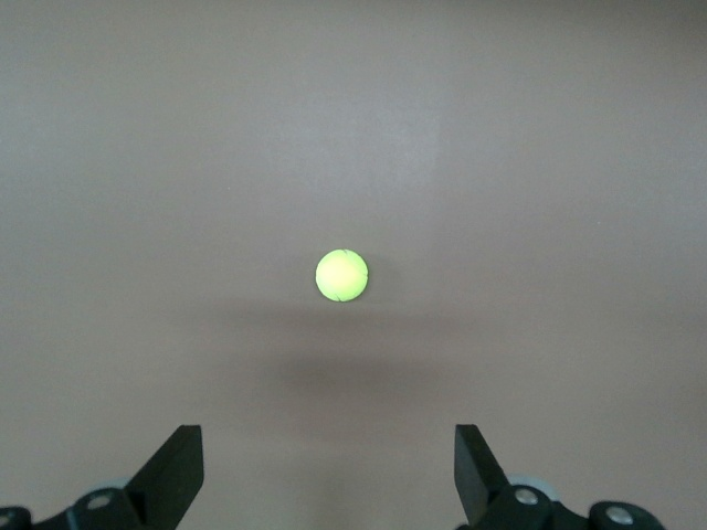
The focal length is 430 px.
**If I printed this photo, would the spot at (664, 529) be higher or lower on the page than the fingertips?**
lower

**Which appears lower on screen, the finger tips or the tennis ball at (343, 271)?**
the finger tips

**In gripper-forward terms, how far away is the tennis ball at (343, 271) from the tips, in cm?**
about 36.6 centimeters

